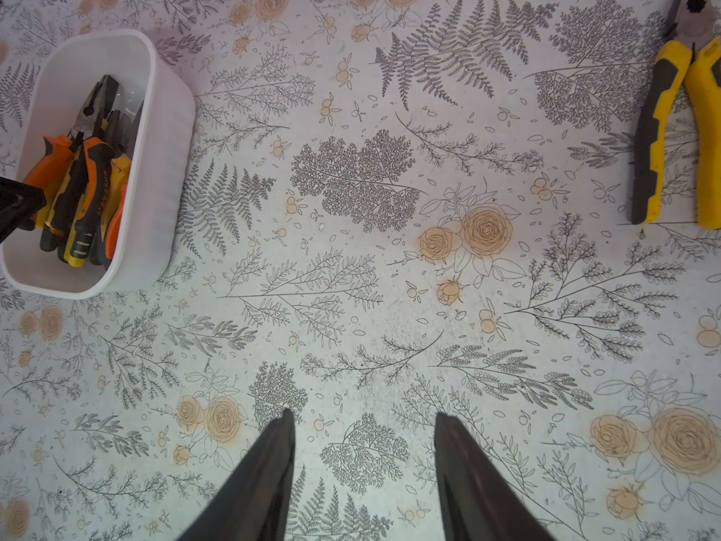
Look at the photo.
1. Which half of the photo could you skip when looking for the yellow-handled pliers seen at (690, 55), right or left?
Left
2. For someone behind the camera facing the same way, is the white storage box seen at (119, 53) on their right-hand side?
No
